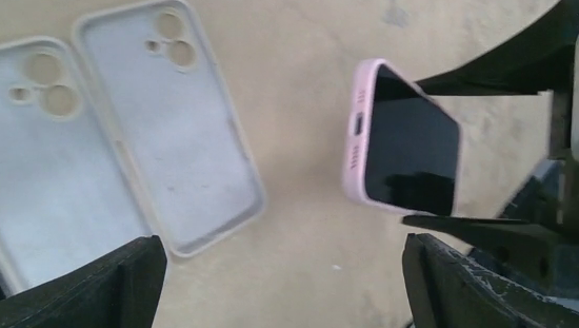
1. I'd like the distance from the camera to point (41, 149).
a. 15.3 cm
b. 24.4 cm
b
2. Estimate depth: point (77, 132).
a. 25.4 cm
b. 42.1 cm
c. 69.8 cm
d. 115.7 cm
a
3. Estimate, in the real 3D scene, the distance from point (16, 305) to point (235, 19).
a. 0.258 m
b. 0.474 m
a
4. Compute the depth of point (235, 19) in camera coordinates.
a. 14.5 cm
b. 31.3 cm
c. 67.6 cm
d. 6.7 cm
b
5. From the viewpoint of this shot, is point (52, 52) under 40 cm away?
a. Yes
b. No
a
